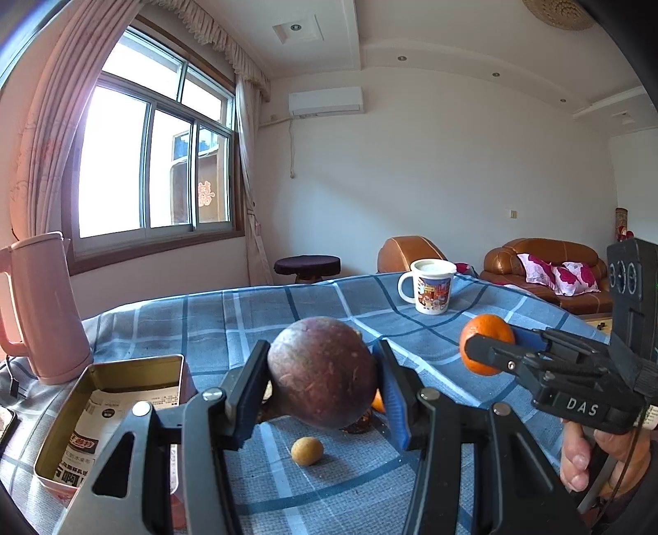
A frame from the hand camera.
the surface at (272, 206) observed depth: 8.6 feet
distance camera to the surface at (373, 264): 8.5 feet
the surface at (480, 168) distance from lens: 7.0 feet
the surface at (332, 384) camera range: 0.3 feet
